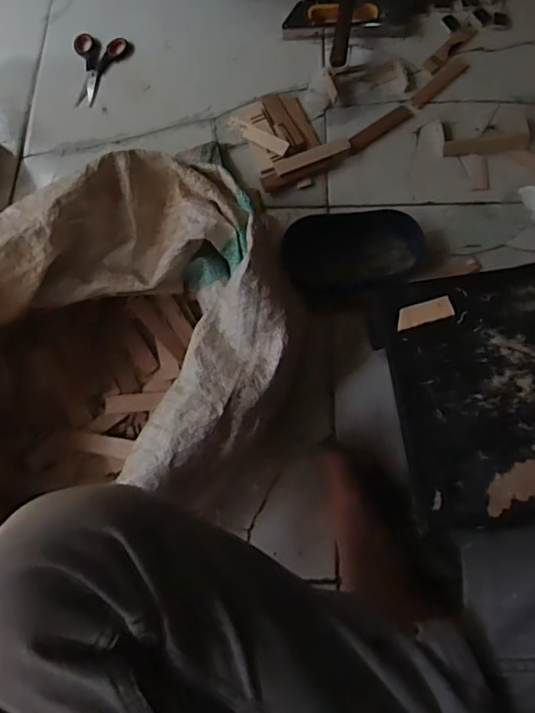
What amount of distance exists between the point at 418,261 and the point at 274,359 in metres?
0.224

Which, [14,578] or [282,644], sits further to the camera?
[282,644]

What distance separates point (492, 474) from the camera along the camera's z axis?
0.465 meters

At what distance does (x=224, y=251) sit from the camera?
0.547 m

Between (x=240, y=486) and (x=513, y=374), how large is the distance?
283mm

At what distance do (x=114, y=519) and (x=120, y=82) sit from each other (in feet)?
1.926

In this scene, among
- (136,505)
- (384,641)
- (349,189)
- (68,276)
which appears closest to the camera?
(136,505)

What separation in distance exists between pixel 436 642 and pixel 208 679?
0.587 ft

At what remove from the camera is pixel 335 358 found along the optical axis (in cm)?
61.4

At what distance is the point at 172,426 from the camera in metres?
0.490

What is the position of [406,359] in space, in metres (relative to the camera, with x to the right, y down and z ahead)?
(0.122, -0.001, 0.485)

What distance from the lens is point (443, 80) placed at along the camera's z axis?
66.0cm

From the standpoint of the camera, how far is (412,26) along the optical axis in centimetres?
65.5

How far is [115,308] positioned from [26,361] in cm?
10.7

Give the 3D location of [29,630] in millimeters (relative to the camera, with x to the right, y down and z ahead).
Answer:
(-116, 129, 312)

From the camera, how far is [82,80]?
0.701 metres

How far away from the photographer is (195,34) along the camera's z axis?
69.7 cm

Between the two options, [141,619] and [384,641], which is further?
[384,641]

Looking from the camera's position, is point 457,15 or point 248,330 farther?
point 457,15

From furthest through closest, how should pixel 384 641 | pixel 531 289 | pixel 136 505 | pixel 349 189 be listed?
pixel 349 189 → pixel 531 289 → pixel 384 641 → pixel 136 505

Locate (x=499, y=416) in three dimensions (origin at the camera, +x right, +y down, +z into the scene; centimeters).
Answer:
(19.4, 4.6, 47.0)

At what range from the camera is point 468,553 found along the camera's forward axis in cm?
49.6

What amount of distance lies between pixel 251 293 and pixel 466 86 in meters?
0.547
